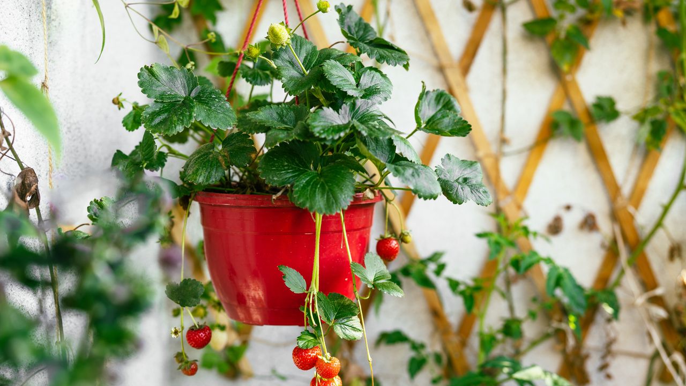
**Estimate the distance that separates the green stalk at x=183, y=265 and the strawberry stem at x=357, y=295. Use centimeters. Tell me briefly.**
Around 26.6 cm, point to point.

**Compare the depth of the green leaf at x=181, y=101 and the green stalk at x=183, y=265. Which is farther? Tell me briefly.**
It would be the green stalk.

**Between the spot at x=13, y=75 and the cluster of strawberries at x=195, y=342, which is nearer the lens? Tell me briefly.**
It's the spot at x=13, y=75.

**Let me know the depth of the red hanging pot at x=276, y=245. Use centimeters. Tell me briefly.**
75.8 cm or so.

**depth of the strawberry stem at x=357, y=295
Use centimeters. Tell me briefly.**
I'd estimate 73.1 cm.

